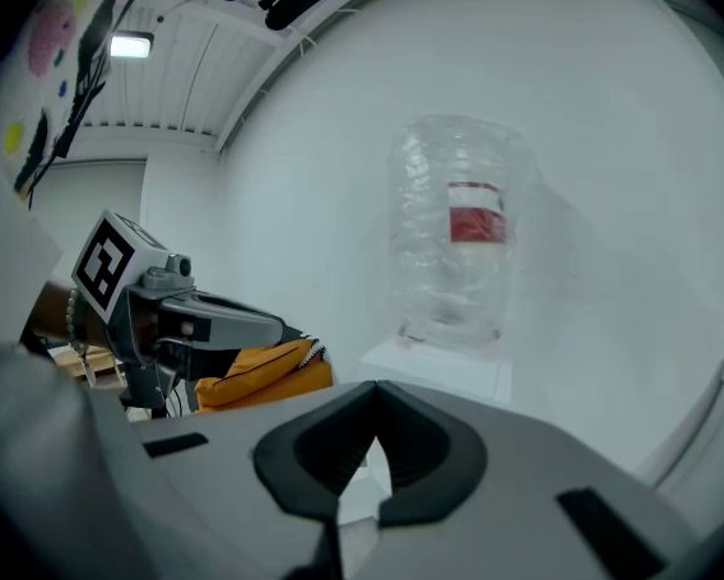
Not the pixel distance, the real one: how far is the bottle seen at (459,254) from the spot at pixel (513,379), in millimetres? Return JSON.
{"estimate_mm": 457}
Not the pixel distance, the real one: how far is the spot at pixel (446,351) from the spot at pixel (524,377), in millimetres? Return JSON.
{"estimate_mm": 327}
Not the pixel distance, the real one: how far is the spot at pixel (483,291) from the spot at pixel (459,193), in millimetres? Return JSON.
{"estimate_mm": 167}
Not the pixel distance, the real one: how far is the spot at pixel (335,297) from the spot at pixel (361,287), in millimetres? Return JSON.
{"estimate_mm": 162}
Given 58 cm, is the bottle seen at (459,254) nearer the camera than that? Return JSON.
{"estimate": true}
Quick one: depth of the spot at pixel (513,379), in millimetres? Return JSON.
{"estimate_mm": 439}
